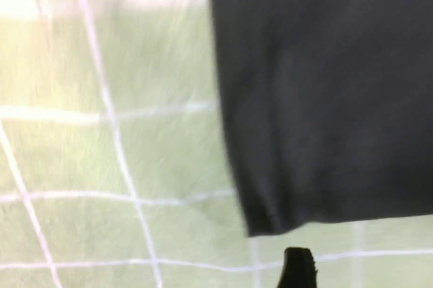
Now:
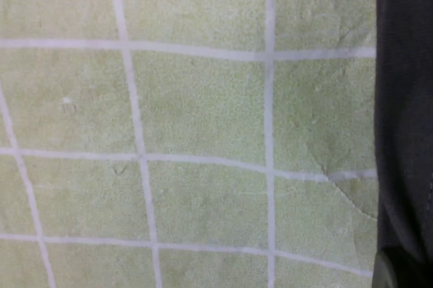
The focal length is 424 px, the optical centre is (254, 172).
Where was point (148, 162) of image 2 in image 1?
[31, 200]
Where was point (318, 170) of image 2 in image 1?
[173, 197]
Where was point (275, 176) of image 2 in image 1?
[141, 203]
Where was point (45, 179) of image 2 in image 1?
out of view
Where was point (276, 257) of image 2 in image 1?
[159, 264]
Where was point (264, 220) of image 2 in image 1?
[141, 237]
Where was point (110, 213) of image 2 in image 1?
[6, 243]
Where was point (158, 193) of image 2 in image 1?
[45, 224]
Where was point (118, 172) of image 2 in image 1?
[6, 210]
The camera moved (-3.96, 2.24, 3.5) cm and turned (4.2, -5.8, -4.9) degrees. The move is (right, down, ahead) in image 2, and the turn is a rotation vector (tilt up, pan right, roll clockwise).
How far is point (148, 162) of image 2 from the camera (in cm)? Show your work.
Match in image 1: (31, 200)
Lens distortion: small
Without the rotation = (31, 200) rotated by (-4.2, 5.8, 4.9) degrees = (79, 213)
Parallax in x = 79 - 148 = -69 px
Pixels from centre = 79 - 254 = -175 px
Depth = (focal length * move right - pixels from centre * move ahead) / parallax = (424 * (-3.96) - (-175) * 3.5) / (-69) = (-1679.04 - (-612.5)) / (-69) = -1066.54 / (-69) = 15.5 cm
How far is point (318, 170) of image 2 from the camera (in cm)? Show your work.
Match in image 1: (173, 197)
Lens distortion: small
Without the rotation = (173, 197) rotated by (-4.2, 5.8, 4.9) degrees = (213, 223)
Parallax in x = 213 - 318 = -105 px
Pixels from centre = 213 - 254 = -41 px
Depth = (focal length * move right - pixels from centre * move ahead) / parallax = (424 * (-3.96) - (-41) * 3.5) / (-105) = (-1679.04 - (-143.5)) / (-105) = -1535.54 / (-105) = 14.6 cm
